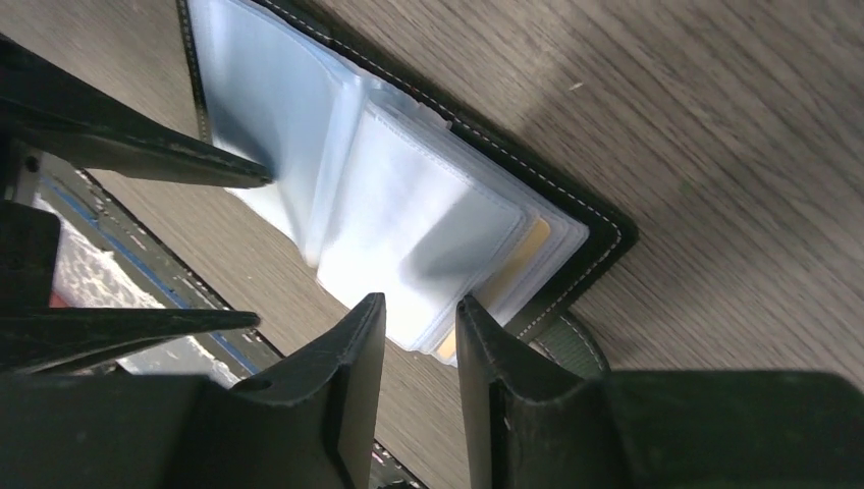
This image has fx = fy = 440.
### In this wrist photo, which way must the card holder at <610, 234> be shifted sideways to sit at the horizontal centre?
left

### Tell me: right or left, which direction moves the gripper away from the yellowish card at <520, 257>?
left

